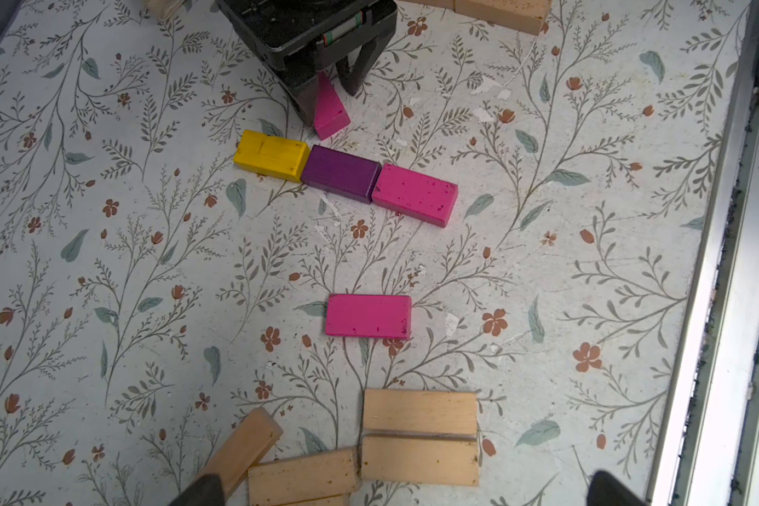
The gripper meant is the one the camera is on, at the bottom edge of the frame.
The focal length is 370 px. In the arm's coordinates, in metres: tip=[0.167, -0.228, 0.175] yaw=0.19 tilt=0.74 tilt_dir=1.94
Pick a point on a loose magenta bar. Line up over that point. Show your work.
Loose magenta bar: pixel (368, 315)
Spot straight below the gripper: (441, 427)
Error right in the picture ~ -0.049 m
Error up in the picture ~ 0.069 m
Picture right, in the arm's axes = (cos(yaw), sin(yaw)) = (cos(0.19), sin(0.19)) = (0.982, 0.189)
Picture up, in the arm's axes = (-sin(yaw), cos(yaw)) = (-0.189, 0.982)
Move = error right * picture right + error up * picture up = -0.049 * (0.982, 0.189) + 0.069 * (-0.189, 0.982) = (-0.061, 0.058) m
New position = tip + move = (0.167, -0.228) + (-0.061, 0.058) = (0.106, -0.170) m
Distance to move = sqrt((-0.061)**2 + 0.058**2) = 0.084 m
Lined up to begin with (within 0.02 m)? 0.084 >= 0.02, so no
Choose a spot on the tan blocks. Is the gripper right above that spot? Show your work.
Tan blocks: pixel (420, 446)
Spot straight below the gripper: (441, 427)
Error right in the picture ~ -0.013 m
Error up in the picture ~ -0.011 m
Picture right, in the arm's axes = (cos(yaw), sin(yaw)) = (cos(0.19), sin(0.19)) = (0.982, 0.189)
Picture up, in the arm's axes = (-sin(yaw), cos(yaw)) = (-0.189, 0.982)
Move = error right * picture right + error up * picture up = -0.013 * (0.982, 0.189) + (-0.011) * (-0.189, 0.982) = (-0.011, -0.013) m
New position = tip + move = (0.167, -0.228) + (-0.011, -0.013) = (0.156, -0.241) m
Distance to move = sqrt((-0.011)**2 + (-0.013)**2) = 0.017 m
Lined up (within 0.02 m)? 0.017 < 0.02, so yes
